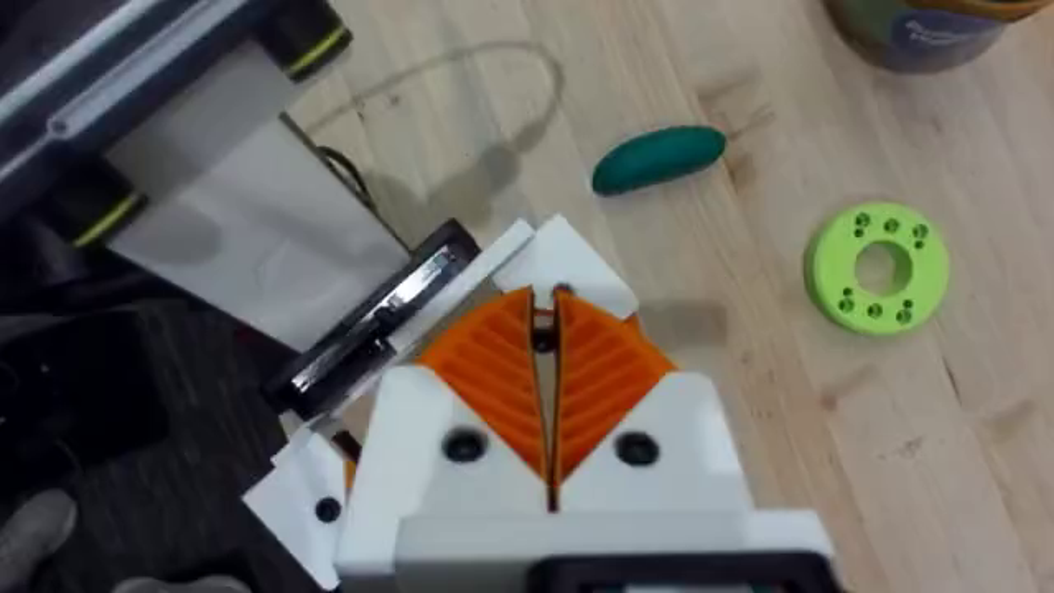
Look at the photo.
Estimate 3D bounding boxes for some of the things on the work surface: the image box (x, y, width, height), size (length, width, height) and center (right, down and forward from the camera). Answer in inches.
- green oval object: [805, 203, 145, 133]; [3.5, 3.3, 0.8]; [9.0, -0.7, 15.7] in

